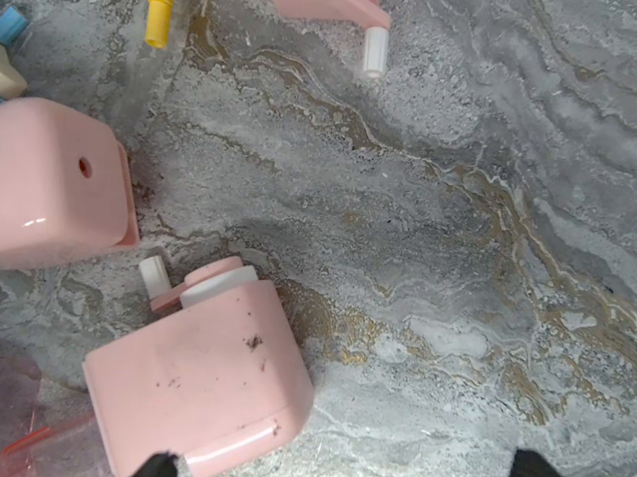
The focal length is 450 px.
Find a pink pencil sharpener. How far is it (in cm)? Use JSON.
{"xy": [199, 387], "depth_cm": 17.8}
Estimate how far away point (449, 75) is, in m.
0.240
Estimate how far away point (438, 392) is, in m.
0.224
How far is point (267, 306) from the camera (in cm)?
20.1
